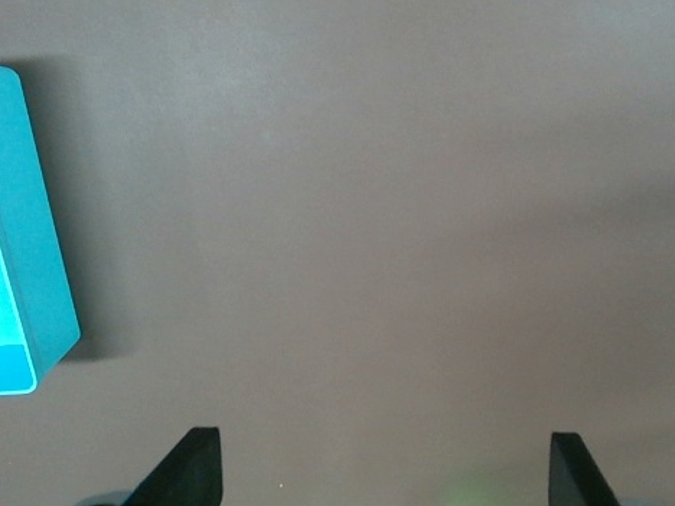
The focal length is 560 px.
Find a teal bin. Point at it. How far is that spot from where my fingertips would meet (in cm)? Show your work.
Where the fingertips would meet: at (386, 463), depth ≈ 16.4 cm
Teal bin: at (33, 325), depth ≈ 55.4 cm
Ahead = object depth − fingertip depth = 55.4 − 16.4 = 39.0 cm
Right of the fingertips ≈ -37.7 cm
Down from the fingertips ≈ 1.0 cm
Straight-line distance = √(ahead² + right² + down²) = √(39.0² + (-37.7)² + 1.0²) = 54.3 cm
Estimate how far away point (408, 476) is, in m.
0.71
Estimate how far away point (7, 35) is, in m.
0.55
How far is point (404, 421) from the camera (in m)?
0.69
